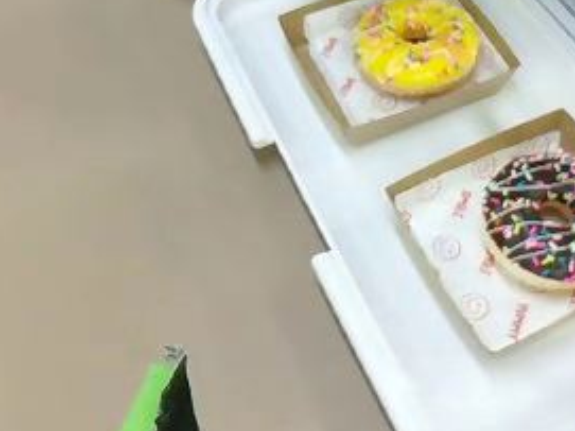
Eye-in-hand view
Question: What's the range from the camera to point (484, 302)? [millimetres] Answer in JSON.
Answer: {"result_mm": 459}

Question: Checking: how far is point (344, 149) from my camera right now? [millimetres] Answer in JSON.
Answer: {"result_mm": 533}

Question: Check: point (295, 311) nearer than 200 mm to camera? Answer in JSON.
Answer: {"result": false}

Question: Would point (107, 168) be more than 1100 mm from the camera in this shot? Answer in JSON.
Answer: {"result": false}

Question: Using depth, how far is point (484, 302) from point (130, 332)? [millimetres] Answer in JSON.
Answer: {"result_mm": 226}

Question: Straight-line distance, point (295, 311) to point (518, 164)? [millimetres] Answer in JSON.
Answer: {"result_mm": 169}

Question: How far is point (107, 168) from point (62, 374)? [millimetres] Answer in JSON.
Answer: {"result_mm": 159}

